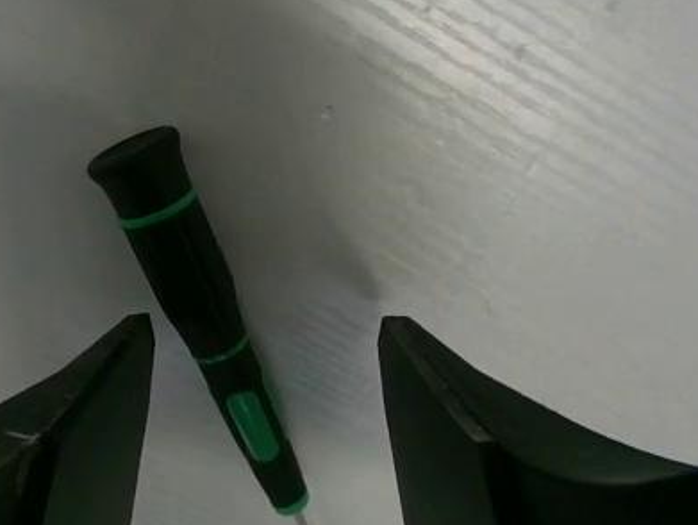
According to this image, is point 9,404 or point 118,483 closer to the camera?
point 9,404

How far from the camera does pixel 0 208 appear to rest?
147 mm

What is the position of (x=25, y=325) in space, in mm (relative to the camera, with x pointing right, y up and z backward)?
(-76, -15, -159)

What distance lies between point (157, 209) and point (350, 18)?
0.055m

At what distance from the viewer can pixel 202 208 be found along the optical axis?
148 mm

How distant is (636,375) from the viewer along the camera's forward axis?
18.2 cm

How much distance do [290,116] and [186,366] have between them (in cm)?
6.5

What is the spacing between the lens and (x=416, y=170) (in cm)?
15.4

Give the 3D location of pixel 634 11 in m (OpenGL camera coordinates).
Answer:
(0.058, 0.051, -0.146)

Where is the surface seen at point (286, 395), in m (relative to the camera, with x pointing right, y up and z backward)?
(-0.015, -0.032, -0.171)

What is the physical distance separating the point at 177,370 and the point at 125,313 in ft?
0.063

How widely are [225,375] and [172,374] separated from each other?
0.027 metres

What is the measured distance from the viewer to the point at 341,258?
0.160 meters

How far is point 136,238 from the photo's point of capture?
0.429 feet

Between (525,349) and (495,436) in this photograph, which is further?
(525,349)

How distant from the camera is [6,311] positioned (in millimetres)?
157

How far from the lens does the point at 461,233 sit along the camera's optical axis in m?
0.161

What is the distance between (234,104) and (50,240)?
0.052 metres

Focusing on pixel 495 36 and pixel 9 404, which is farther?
pixel 495 36

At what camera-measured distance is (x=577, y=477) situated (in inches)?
2.61

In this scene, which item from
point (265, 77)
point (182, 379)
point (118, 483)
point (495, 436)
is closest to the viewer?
point (495, 436)

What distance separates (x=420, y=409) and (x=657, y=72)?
91 mm

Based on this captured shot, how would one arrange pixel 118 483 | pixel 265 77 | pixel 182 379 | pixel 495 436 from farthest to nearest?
pixel 182 379 > pixel 265 77 > pixel 118 483 > pixel 495 436
